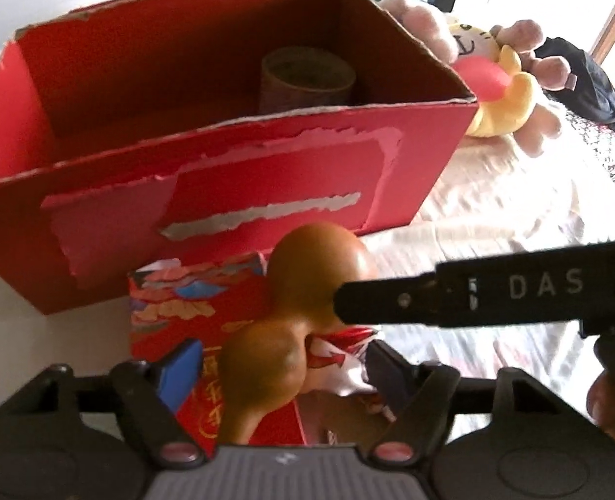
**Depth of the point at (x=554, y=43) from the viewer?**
28.2 inches

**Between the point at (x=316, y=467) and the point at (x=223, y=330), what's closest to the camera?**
the point at (x=316, y=467)

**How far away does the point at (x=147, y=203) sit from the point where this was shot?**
6.3 inches

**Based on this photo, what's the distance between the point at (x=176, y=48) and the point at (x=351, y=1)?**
6.2 inches

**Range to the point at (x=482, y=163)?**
13.9 inches

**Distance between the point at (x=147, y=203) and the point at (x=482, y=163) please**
13.1 inches

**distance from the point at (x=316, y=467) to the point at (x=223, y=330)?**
5.5 inches

